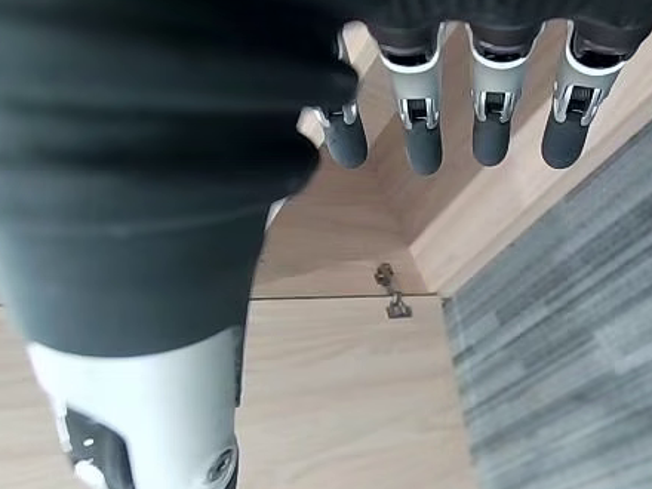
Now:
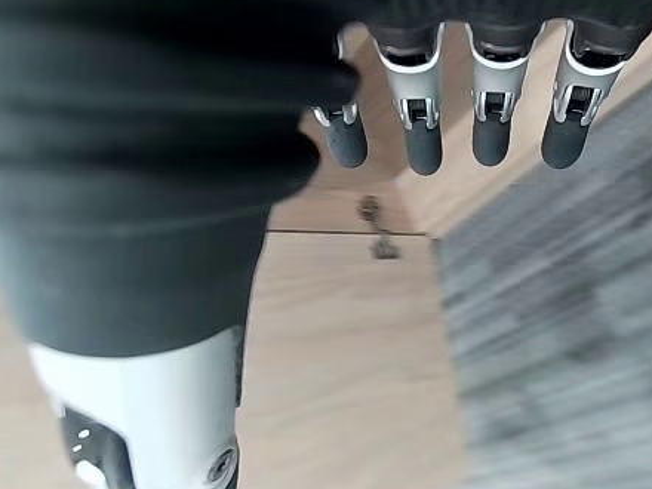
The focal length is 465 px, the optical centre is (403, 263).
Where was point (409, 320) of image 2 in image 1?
[420, 368]
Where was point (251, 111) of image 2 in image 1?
on the gripper
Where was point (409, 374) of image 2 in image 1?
[422, 420]
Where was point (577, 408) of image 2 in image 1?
[586, 449]
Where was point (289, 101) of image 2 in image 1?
on the gripper
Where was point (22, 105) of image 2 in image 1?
on the gripper
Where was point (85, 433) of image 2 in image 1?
on the gripper
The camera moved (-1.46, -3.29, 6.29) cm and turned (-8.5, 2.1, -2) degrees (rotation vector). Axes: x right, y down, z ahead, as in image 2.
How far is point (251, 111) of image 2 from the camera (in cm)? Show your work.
Same point in image 1: it moves with the camera, so can't triangulate
Depth by eye ≈ 5.5 cm
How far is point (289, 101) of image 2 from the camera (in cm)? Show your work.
Same point in image 1: it moves with the camera, so can't triangulate
Depth by eye ≈ 5.8 cm
